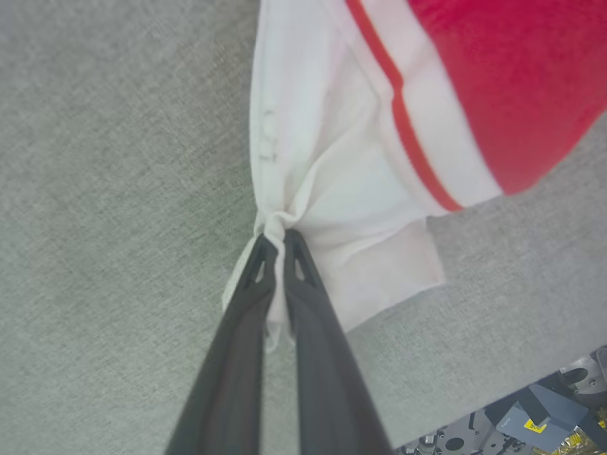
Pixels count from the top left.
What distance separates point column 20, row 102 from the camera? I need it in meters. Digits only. 0.103
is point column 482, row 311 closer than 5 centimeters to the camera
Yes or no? no
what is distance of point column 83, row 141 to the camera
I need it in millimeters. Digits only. 107
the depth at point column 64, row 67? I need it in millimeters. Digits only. 99
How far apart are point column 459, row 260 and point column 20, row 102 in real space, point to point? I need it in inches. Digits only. 6.8
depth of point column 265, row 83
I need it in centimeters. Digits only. 9.9
